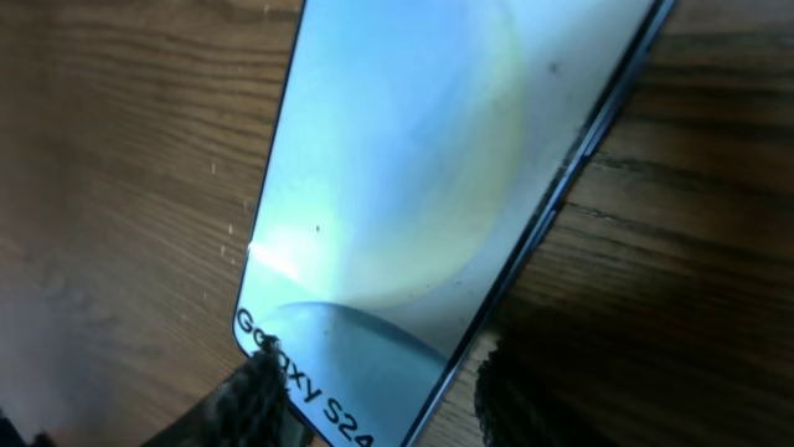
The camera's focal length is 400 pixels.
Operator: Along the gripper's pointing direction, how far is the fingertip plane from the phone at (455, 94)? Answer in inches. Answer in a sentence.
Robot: Depth-wise, along the approach, the phone at (455, 94) lies in front of the fingers by 0.5 in.
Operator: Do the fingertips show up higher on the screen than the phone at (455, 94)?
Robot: No.
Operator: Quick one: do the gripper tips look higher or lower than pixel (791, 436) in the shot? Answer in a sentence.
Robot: In the shot, the gripper tips appear higher than pixel (791, 436).
